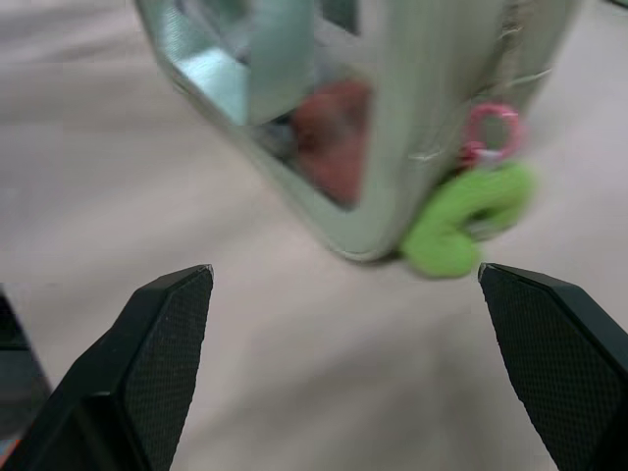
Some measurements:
the spot at pixel 24,335 farther than the spot at pixel 343,375 by: 24 mm
the spot at pixel 256,226 farther than the spot at pixel 399,372 by: 60 mm
depth offset the spot at pixel 504,267 relative to the spot at pixel 544,309: 22 mm
measured depth of the spot at pixel 579,294: 74 mm
